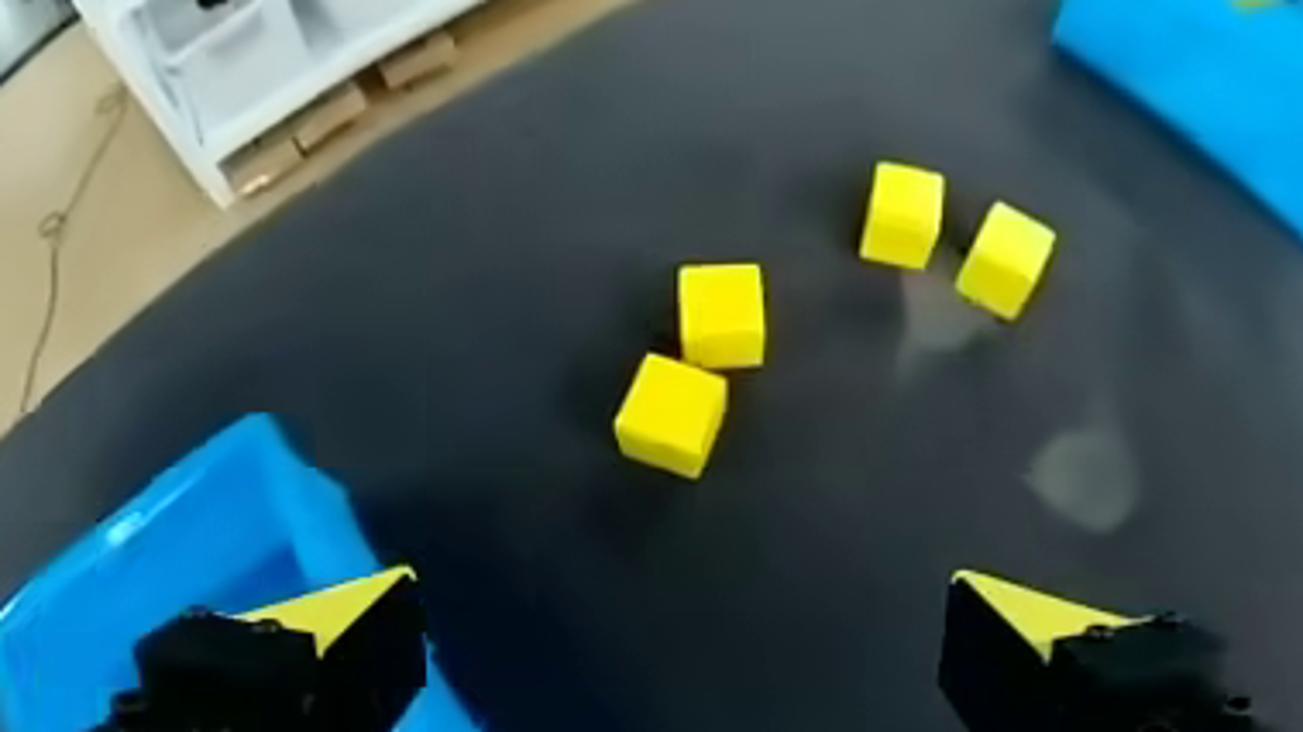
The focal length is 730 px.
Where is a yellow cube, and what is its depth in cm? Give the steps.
Position in the image: (672, 407)
Opposite edges: (626, 400), (717, 431)
Size in pixels = √((717 - 626)² + (431 - 400)²) = 96 px
Actual size ≈ 3.3 cm
Depth = focal length × actual size / size in pixels = 730 × 3.3 / 96 = 25.1 cm
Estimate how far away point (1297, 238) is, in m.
0.304
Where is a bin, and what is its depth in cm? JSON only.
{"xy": [1284, 97], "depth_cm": 26.6}
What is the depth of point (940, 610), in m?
0.230
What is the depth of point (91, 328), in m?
1.141
